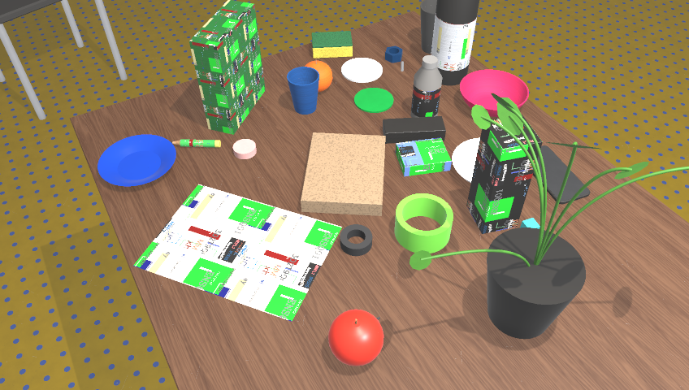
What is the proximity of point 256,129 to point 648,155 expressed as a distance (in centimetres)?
166.8

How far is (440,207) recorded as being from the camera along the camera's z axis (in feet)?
3.432

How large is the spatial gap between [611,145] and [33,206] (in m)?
2.143

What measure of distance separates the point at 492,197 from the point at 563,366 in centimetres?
28.1

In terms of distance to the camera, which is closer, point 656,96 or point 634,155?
point 634,155

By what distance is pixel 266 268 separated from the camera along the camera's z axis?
3.306ft

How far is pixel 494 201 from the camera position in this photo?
0.997m

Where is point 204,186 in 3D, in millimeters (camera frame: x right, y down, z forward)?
(-268, -16, 1144)

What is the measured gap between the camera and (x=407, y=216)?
1.074 meters

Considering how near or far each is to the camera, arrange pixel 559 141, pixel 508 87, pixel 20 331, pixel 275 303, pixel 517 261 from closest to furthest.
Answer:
pixel 517 261
pixel 275 303
pixel 559 141
pixel 508 87
pixel 20 331

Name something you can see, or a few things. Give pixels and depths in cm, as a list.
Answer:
- sponge (331, 44): 142.2 cm
- plate (136, 160): 119.1 cm

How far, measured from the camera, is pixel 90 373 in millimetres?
1663

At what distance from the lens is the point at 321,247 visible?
1038mm

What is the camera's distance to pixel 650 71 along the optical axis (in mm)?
2641

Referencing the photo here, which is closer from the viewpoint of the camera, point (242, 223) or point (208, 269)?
point (208, 269)

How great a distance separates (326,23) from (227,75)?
188.9 centimetres

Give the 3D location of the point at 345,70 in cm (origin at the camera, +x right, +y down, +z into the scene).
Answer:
(0.3, -29.2, 140.1)

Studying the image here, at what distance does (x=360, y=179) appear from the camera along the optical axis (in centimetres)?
110.9
